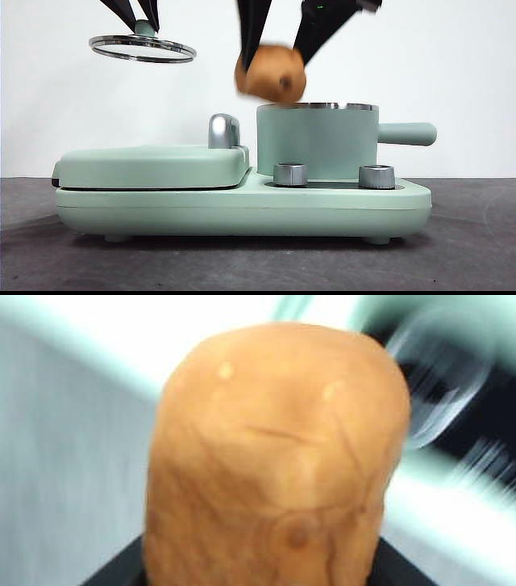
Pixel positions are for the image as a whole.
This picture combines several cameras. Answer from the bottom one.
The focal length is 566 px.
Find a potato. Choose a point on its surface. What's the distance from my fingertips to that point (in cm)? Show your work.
Where the fingertips would meet: pixel (255, 546), depth: about 12.3 cm
Potato: pixel (273, 508), depth: about 8.8 cm
Forward = object depth - fingertip depth = 8.8 - 12.3 = -3.5 cm
Right of the fingertips: about 0.3 cm
Down from the fingertips: about -1.4 cm
Distance = sqrt(forward^2 + right^2 + down^2) = sqrt((-3.5)^2 + 0.3^2 + (-1.4)^2) = 3.8 cm
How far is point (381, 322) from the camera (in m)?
0.207
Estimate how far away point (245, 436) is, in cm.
8.9
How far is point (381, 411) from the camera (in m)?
0.089
